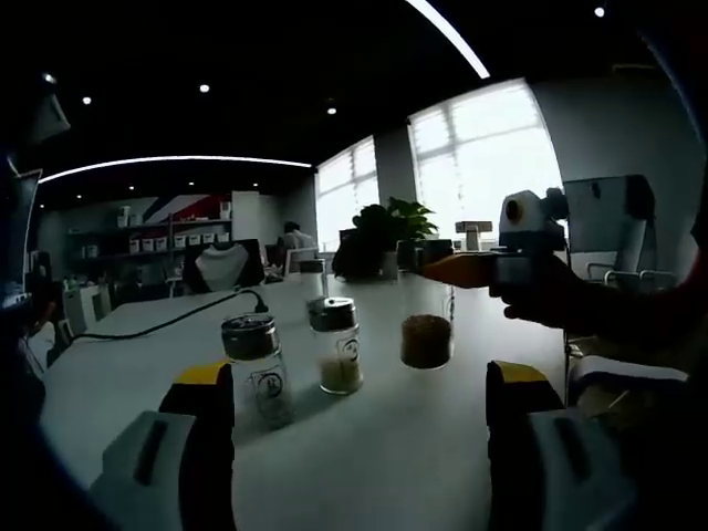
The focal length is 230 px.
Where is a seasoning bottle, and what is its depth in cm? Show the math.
Pixel: (333, 315)
Edges: (316, 348), (359, 343)
Apparent size = √((359 − 316)² + (348 − 343)²) = 43 px
Physical size ≈ 3.9 cm
Distance from the camera = focal length × physical size ÷ apparent size = 230 × 3.9 ÷ 43 = 20.9 cm
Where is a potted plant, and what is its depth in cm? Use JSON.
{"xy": [382, 227], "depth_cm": 102.2}
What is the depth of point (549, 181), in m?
1.569
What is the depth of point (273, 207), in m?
5.151
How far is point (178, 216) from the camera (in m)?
3.720
